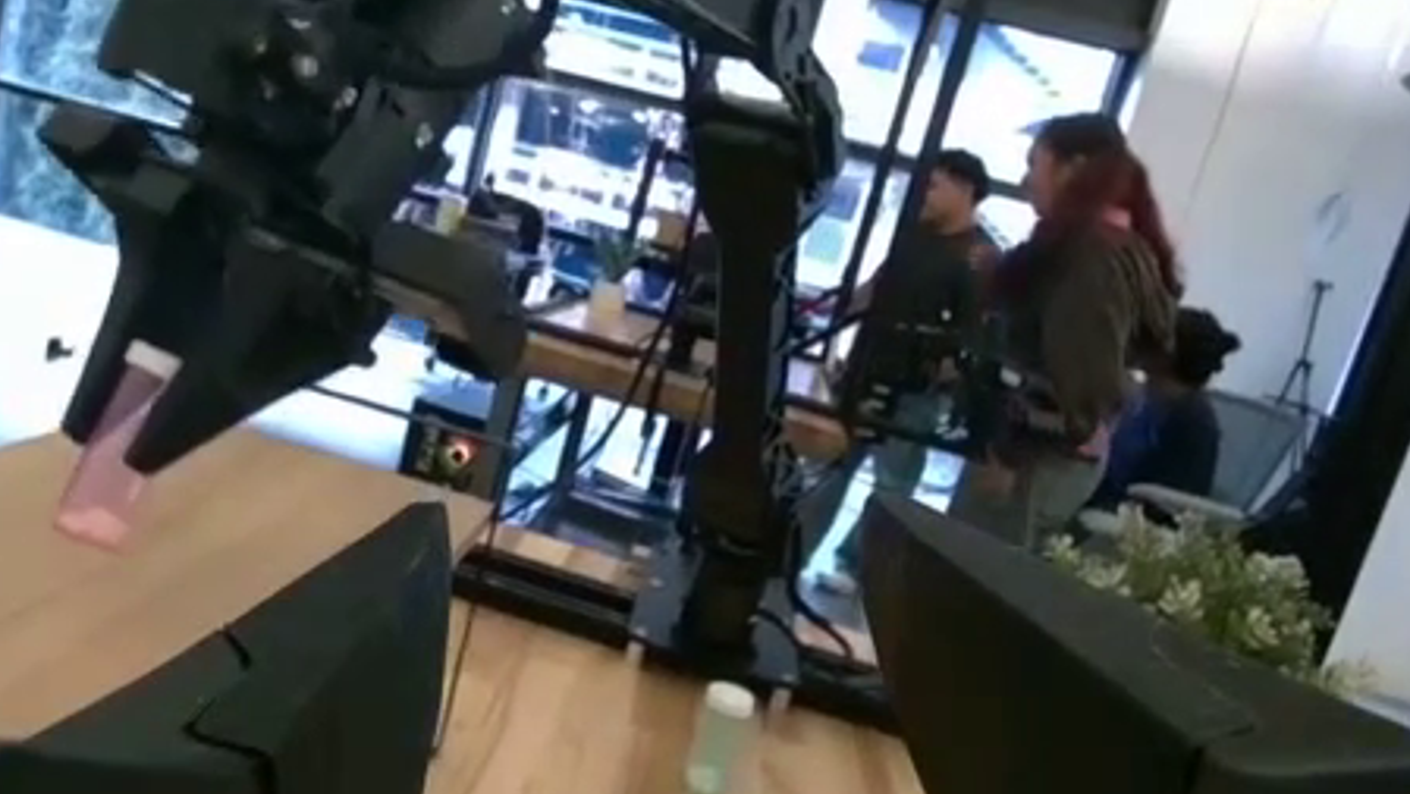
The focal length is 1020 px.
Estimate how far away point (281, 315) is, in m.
0.302
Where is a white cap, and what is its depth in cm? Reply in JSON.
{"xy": [726, 698], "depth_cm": 59.2}
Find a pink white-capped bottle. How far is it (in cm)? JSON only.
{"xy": [105, 488], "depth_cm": 30.7}
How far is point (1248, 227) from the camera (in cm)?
435.7
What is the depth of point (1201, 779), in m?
0.057
